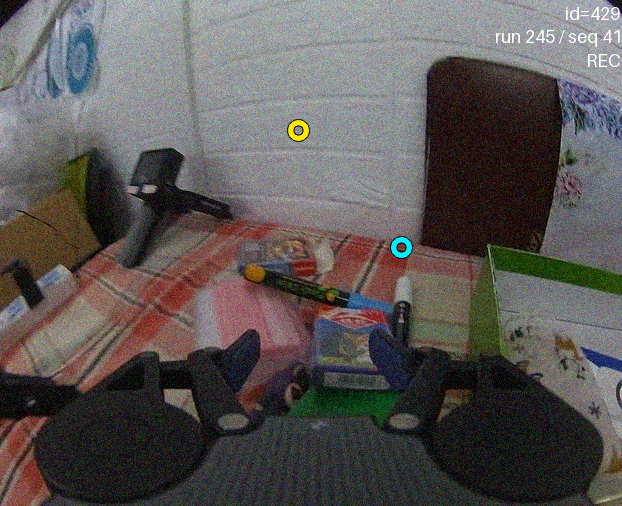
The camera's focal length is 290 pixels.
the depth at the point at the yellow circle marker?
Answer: 379 mm, roughly.
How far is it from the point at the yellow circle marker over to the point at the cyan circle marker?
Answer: About 219 mm apart.
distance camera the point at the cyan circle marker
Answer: Around 374 mm.
